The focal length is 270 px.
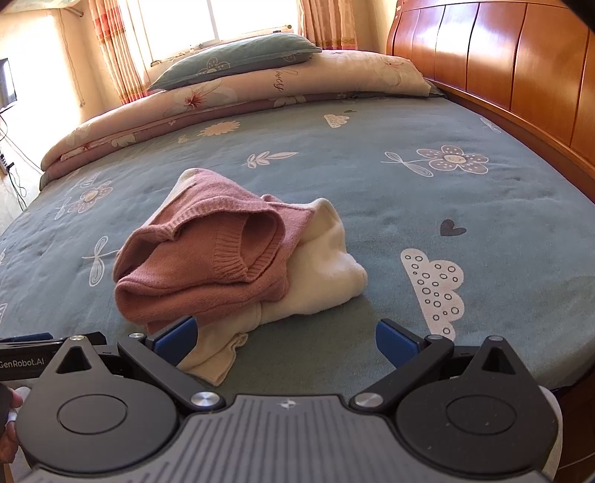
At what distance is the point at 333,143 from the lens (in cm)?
59.2

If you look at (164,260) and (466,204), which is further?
(466,204)

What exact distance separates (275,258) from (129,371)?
19.2 centimetres

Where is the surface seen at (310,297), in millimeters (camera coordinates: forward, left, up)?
(264, -22, -40)

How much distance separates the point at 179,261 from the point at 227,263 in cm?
4.4

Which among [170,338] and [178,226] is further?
[178,226]

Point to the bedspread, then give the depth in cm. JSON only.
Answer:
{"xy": [446, 207], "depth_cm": 36.4}

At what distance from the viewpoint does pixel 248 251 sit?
262 mm

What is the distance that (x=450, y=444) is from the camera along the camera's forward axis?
1.50 inches

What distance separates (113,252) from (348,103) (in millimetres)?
881

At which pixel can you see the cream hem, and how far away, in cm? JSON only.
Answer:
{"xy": [215, 352], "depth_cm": 25.2}

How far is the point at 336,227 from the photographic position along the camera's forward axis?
33.1cm

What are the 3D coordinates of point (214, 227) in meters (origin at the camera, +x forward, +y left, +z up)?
(0.258, 0.070, 0.027)

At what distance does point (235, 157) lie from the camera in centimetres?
62.3

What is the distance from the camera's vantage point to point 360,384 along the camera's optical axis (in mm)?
218

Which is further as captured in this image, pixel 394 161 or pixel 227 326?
pixel 394 161

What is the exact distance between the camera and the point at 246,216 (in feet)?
0.909

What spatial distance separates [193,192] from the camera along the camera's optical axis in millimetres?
283

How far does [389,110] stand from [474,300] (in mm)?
727
